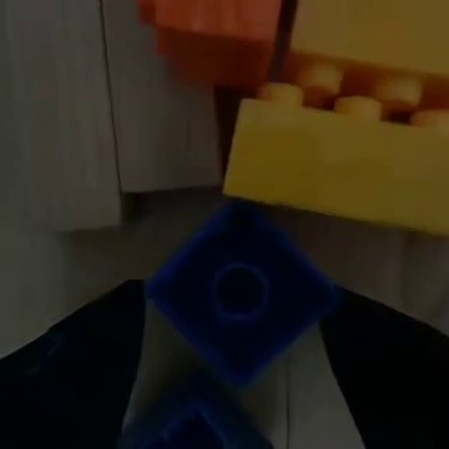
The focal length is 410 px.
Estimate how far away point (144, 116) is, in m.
0.09
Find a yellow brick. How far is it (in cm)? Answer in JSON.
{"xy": [321, 161], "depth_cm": 7.2}
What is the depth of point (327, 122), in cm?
7.1
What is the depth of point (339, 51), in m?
0.07
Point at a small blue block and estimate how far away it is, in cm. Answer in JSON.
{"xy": [240, 292], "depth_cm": 9.0}
